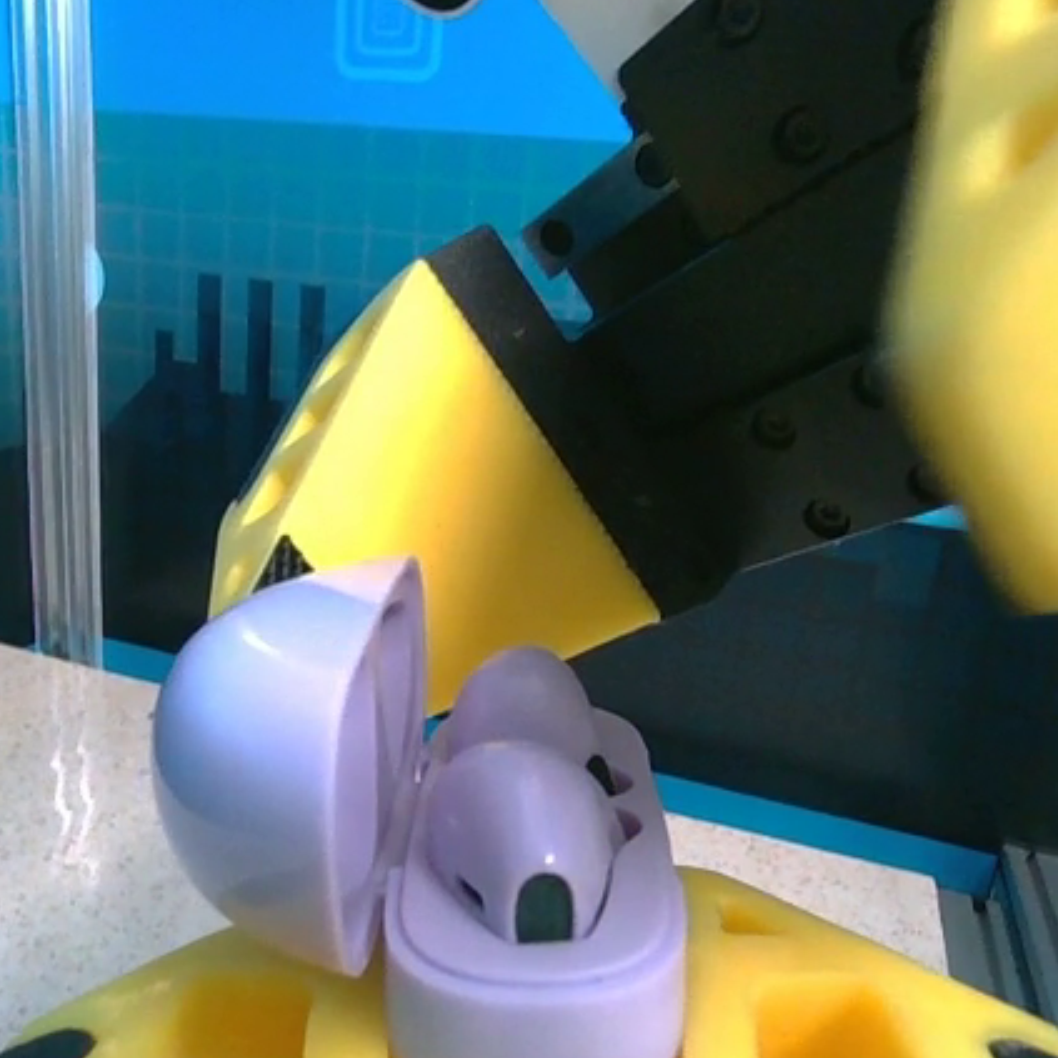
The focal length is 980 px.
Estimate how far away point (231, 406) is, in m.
0.73
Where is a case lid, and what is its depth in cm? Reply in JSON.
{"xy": [291, 701], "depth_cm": 6.0}
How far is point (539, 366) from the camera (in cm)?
13.1
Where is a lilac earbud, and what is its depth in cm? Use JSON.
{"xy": [518, 826], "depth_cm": 6.1}
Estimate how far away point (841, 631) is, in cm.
62.8
